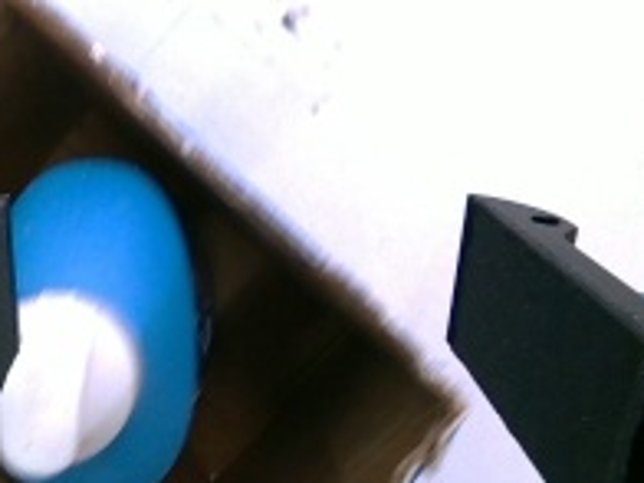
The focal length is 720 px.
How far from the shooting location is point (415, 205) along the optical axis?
0.34 meters

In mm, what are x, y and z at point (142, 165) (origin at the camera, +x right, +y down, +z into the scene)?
(-83, -35, 320)

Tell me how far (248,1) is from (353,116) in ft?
0.24

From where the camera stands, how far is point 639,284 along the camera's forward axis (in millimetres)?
354

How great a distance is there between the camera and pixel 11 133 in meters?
0.24

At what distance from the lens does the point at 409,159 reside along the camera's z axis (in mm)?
340

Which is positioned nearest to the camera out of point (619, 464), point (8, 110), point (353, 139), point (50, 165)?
point (619, 464)

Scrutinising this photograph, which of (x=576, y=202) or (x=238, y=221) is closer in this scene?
(x=238, y=221)

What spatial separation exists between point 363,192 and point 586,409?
0.25 metres

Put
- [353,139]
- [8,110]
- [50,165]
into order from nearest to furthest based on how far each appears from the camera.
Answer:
[8,110] → [50,165] → [353,139]

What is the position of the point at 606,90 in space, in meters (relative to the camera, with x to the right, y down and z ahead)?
(0.125, -0.069, 0.353)

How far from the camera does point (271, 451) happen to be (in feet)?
0.96

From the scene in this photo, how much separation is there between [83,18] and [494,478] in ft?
0.93

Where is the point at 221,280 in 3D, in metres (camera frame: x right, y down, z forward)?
(-0.047, 0.018, 0.325)

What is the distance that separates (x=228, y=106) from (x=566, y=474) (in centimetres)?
26.4

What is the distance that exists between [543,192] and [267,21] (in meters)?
0.15

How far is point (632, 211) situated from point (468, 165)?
0.07m

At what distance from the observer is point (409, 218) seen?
0.34m

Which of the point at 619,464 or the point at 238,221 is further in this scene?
the point at 238,221

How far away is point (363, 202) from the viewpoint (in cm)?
33.7

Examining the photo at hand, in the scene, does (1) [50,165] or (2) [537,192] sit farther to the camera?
(2) [537,192]

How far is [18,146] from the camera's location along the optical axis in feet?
0.83

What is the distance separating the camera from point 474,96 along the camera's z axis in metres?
0.34
